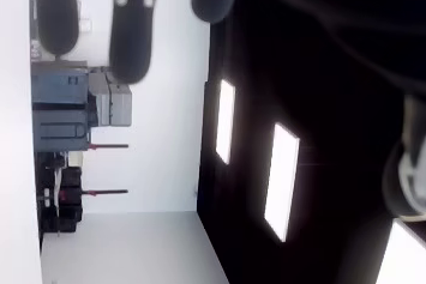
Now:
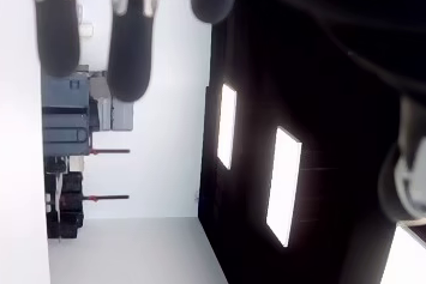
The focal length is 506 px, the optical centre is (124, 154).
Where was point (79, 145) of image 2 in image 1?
[78, 140]
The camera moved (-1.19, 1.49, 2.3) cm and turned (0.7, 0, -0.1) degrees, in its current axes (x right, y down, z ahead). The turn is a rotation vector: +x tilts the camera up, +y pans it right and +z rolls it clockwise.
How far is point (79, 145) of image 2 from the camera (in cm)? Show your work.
In image 1: (78, 140)
Lens distortion: small
Without the rotation = (78, 140) rotated by (-0.7, 0, 0.1) degrees = (78, 146)
Disparity in x = 78 - 79 = -1 px, too small to triangulate
Estimated depth ~ 449.6 cm
